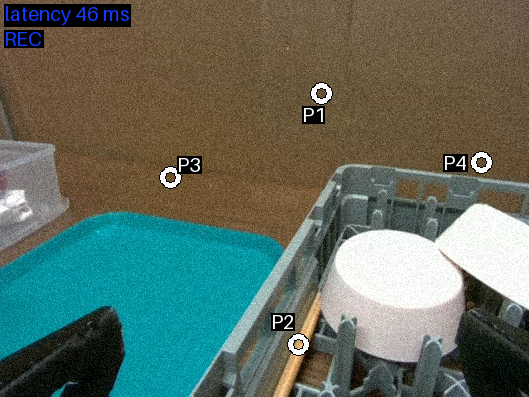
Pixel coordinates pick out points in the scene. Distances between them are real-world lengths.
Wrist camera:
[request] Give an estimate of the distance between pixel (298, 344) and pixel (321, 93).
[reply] about 42.3 cm
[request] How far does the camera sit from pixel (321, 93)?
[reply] about 58.4 cm
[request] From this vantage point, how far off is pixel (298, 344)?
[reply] about 28.3 cm
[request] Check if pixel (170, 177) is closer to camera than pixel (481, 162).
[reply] no
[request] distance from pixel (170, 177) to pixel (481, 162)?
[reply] about 55.0 cm
